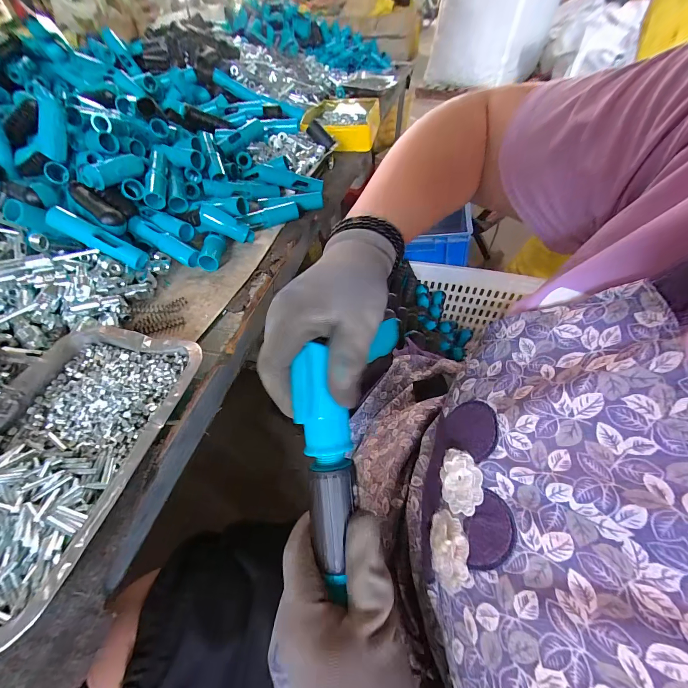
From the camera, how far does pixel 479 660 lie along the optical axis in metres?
0.143

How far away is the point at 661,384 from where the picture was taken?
0.467ft

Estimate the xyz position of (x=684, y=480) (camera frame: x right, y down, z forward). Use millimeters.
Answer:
(147, 59, 129)

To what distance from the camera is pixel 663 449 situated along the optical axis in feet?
0.447

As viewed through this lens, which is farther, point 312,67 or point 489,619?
point 312,67

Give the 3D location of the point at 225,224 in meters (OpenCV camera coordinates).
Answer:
(-0.197, -0.198, 0.496)

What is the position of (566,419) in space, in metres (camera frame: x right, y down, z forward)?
(0.120, 0.041, 0.161)

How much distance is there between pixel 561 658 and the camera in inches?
4.93

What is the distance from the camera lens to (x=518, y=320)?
0.704 feet

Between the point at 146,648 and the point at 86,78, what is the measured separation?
1.195 meters

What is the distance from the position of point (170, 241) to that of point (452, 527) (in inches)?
20.87

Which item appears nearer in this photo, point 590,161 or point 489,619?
point 489,619

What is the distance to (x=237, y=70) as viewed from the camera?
40.87 inches

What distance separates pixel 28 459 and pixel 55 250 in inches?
13.18

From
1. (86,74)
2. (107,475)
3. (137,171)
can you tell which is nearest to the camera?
(107,475)

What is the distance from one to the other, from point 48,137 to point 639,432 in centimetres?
80.8

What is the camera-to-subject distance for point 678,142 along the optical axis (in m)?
0.171

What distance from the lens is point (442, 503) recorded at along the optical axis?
0.197 meters

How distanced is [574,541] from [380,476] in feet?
0.630

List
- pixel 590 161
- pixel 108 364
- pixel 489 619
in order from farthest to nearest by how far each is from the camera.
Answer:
pixel 108 364, pixel 590 161, pixel 489 619

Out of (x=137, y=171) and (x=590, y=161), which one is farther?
(x=137, y=171)

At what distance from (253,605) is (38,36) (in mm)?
1350

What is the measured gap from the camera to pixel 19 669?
0.645 feet
